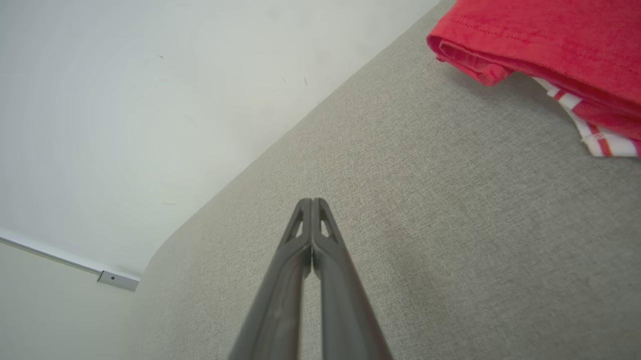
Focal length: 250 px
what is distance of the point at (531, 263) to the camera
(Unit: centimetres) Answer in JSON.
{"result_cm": 12.2}

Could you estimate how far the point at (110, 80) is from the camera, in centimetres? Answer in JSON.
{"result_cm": 51.4}

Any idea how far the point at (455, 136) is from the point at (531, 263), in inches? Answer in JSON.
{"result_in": 3.8}

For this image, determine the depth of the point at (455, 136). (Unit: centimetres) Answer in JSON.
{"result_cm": 18.4}

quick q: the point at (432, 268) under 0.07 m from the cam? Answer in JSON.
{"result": false}

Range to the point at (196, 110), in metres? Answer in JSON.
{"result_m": 0.570}

